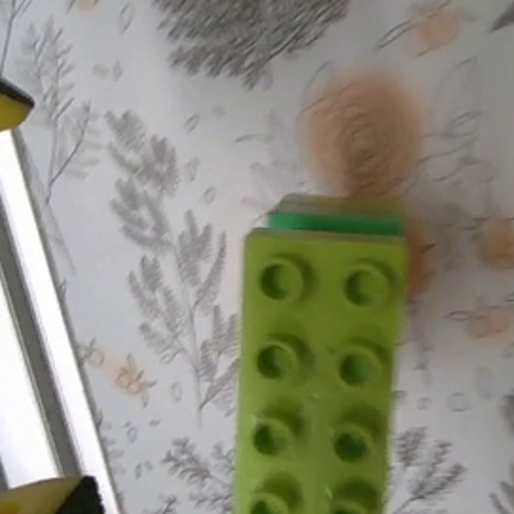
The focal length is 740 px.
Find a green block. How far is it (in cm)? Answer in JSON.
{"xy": [323, 293], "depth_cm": 14.5}
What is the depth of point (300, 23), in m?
0.239
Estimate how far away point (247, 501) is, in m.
0.149
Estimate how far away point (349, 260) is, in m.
0.143
